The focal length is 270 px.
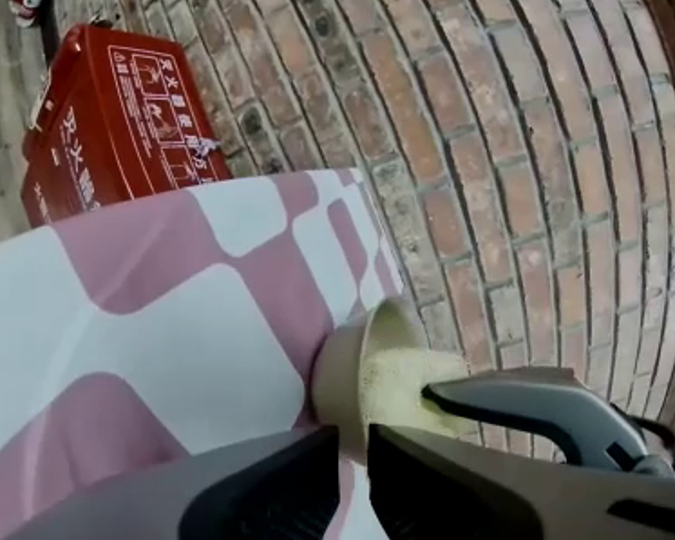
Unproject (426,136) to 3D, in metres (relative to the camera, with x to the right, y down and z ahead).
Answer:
(0.128, -0.199, 0.376)

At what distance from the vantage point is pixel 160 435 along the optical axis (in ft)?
0.256

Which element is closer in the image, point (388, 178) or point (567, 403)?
point (567, 403)

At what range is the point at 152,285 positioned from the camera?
0.096m

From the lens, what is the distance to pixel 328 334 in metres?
0.200

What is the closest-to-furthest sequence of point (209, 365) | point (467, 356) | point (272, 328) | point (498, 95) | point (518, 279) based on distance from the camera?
point (209, 365)
point (272, 328)
point (498, 95)
point (518, 279)
point (467, 356)

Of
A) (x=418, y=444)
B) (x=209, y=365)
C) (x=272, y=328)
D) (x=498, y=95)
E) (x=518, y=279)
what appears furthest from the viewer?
(x=518, y=279)

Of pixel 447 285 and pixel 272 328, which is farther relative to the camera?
pixel 447 285

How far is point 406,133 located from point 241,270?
35.1 cm

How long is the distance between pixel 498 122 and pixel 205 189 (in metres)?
0.397

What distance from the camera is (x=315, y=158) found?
0.438m

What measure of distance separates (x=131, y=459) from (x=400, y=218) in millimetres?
428

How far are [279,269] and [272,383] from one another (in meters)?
0.070

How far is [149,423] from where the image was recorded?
77 millimetres

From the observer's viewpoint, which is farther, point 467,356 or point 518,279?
point 467,356

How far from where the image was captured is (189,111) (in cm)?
41.7

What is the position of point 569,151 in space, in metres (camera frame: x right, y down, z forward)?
(0.335, -0.184, 0.313)

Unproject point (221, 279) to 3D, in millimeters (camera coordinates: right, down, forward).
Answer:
(-56, 4, 127)

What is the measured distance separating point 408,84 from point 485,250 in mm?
281

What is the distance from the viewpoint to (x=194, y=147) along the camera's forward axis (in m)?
0.415

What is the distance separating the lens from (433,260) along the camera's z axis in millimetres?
440

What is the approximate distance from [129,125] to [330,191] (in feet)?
1.040

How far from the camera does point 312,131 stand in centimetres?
42.3
